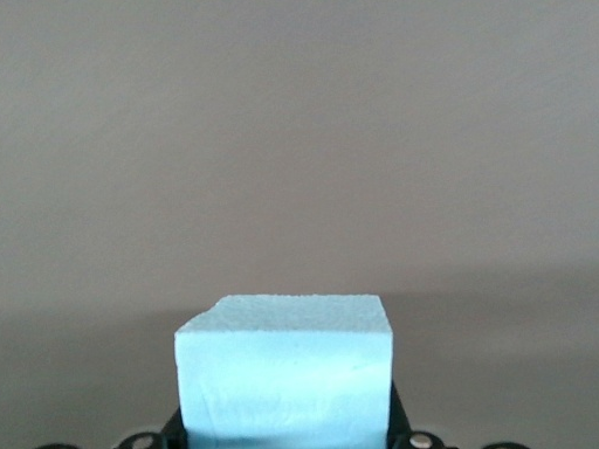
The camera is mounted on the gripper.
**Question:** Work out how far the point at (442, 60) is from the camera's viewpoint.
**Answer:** Close to 244 millimeters.

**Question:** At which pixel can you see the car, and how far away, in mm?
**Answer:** The camera can't see the car from here.

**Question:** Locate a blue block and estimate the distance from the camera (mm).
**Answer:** (284, 399), 112 millimeters

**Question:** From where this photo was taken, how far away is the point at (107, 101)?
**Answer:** Estimated at 242 millimeters.

